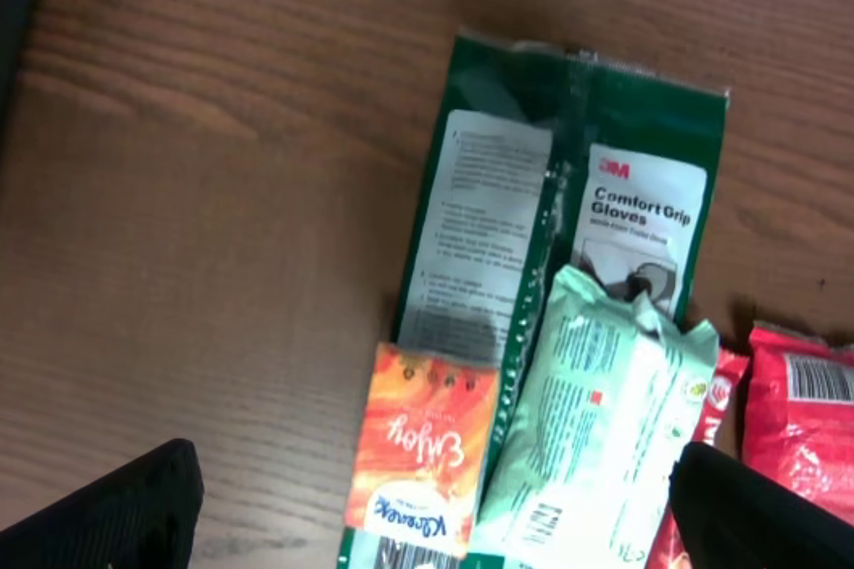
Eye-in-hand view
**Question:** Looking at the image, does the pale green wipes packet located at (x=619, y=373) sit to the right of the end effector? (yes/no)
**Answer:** yes

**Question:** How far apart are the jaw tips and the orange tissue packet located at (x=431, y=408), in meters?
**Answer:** 0.108

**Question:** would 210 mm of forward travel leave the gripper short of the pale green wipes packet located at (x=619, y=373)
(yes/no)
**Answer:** no

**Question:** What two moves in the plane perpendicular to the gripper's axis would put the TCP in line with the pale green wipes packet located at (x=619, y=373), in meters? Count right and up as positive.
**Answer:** (0.076, -0.052)

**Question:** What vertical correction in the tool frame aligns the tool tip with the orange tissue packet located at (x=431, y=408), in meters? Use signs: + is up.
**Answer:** -0.059

